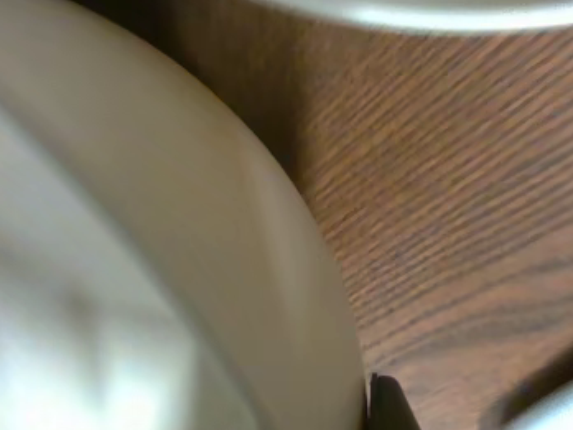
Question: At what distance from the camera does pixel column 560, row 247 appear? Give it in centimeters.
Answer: 12.8 cm

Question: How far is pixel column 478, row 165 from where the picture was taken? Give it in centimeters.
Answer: 12.9 cm

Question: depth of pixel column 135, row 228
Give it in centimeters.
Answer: 6.3 cm

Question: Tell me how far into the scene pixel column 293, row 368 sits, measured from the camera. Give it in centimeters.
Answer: 7.2 cm

